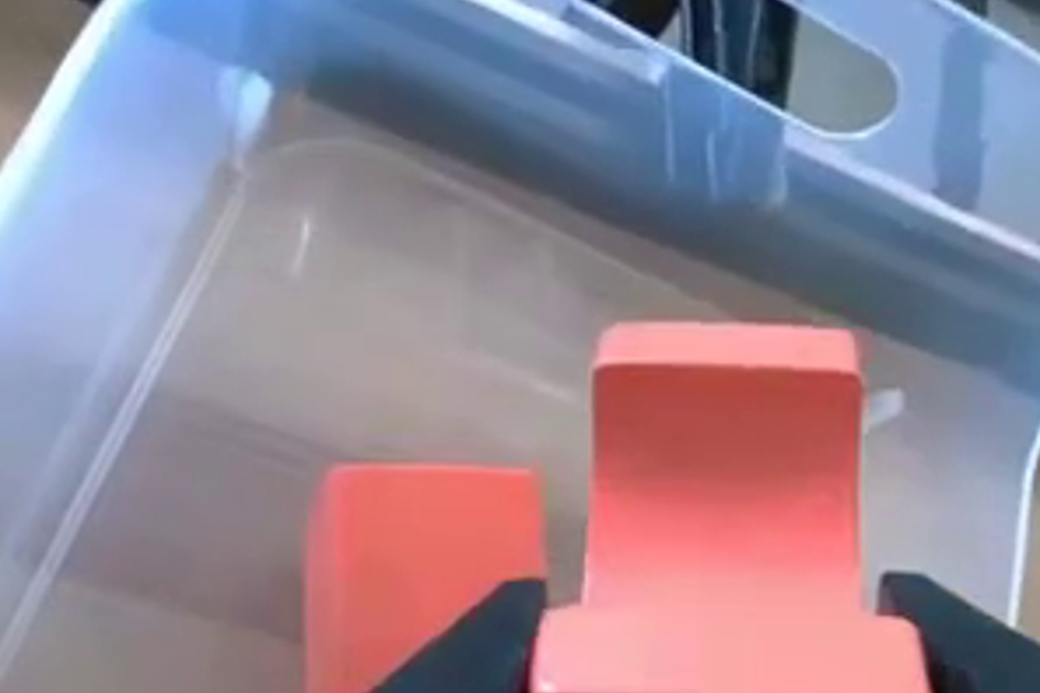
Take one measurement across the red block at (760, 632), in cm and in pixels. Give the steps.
True size ~ 2.9 cm
Opposite edges: (548, 623), (916, 640)
Size in pixels = sqrt((916 - 548)**2 + (640 - 623)**2) = 368 px
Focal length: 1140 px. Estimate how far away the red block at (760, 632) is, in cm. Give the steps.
Depth = focal length * true size / size in pixels = 1140 * 2.9 / 368 = 9.0 cm
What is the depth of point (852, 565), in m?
0.10
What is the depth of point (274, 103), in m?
0.20
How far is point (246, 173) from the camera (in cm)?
20.1
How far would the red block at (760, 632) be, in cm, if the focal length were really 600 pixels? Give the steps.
Depth = focal length * true size / size in pixels = 600 * 2.9 / 368 = 4.7 cm
